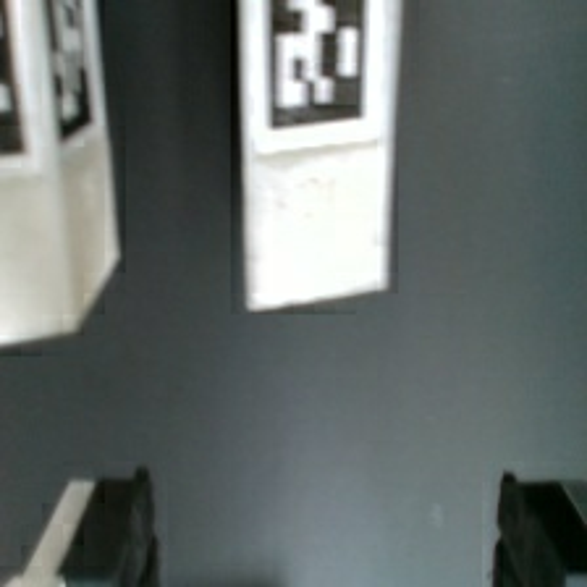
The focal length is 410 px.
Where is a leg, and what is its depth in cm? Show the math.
Location: (321, 145)
Opposite edges: (242, 155), (391, 155)
Apparent size = 391 - 242 = 149 px
Actual size ≈ 3.1 cm
Distance = focal length · actual size / apparent size = 410 · 3.1 / 149 = 8.5 cm
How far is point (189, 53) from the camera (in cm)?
10.7
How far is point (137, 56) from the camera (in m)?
0.105
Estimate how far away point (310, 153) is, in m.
0.085
